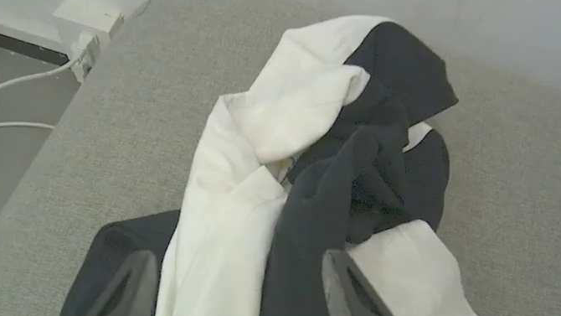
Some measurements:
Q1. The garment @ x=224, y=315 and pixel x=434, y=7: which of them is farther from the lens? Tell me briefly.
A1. Farther: pixel x=434, y=7

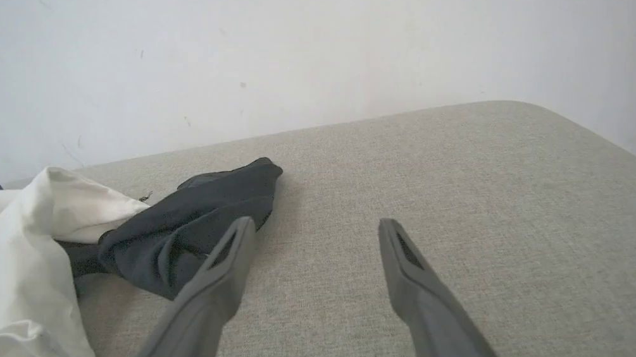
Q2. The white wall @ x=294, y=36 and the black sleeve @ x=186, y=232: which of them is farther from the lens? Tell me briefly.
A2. Farther: the white wall

